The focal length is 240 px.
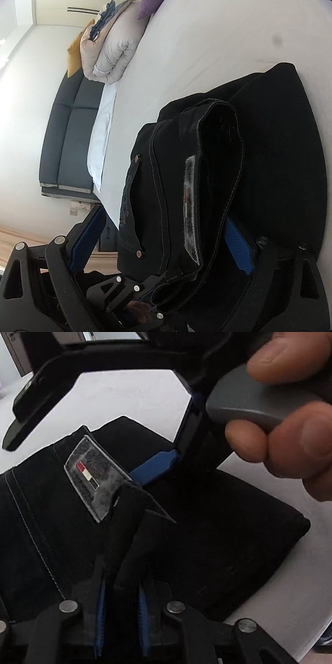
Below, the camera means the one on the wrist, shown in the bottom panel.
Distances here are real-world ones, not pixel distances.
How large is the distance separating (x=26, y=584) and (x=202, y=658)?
0.152 meters

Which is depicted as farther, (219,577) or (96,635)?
(219,577)

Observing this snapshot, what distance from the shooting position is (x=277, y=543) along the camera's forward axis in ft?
0.488

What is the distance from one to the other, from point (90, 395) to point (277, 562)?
1.409 ft

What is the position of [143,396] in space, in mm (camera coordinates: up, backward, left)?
(165, -361, 32)

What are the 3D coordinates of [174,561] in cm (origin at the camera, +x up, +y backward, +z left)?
(-4.0, -14.7, -0.6)

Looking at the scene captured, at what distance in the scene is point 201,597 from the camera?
0.131 meters

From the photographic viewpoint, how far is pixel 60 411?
1.311ft

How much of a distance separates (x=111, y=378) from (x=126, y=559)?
0.487 meters

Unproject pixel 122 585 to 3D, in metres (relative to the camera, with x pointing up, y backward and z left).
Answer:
(-0.040, -0.100, 0.019)

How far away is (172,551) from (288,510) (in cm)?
9.3

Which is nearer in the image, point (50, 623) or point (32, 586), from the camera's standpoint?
point (50, 623)

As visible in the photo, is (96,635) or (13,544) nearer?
(96,635)

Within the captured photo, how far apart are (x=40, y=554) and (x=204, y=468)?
0.480ft

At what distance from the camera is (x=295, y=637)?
0.367 ft

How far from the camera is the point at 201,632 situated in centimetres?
6.8

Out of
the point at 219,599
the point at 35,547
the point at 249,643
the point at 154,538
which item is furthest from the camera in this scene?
the point at 35,547

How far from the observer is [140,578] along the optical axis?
4.05 inches

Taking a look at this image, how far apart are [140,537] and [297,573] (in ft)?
0.389

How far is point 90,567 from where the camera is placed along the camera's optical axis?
0.521ft

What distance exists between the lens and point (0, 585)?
148 millimetres

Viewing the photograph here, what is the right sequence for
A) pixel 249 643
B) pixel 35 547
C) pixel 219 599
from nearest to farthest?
pixel 249 643 → pixel 219 599 → pixel 35 547

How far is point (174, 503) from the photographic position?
180 mm
